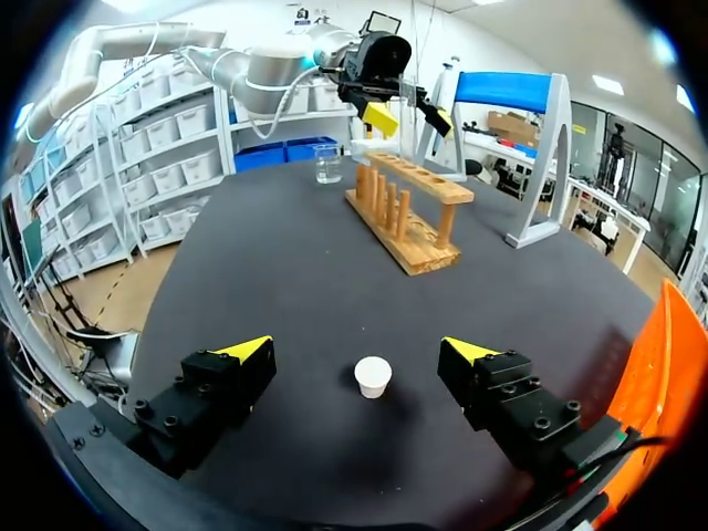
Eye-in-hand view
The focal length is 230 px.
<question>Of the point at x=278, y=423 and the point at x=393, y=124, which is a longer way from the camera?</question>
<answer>the point at x=393, y=124</answer>
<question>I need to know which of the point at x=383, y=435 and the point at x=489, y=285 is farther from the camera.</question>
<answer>the point at x=489, y=285</answer>
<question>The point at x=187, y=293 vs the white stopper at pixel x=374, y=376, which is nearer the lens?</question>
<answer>the white stopper at pixel x=374, y=376</answer>
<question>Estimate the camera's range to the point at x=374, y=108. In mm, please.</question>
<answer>208 mm</answer>
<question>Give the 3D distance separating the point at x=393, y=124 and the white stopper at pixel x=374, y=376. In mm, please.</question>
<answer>226 mm</answer>
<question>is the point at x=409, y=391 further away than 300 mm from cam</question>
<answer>no</answer>
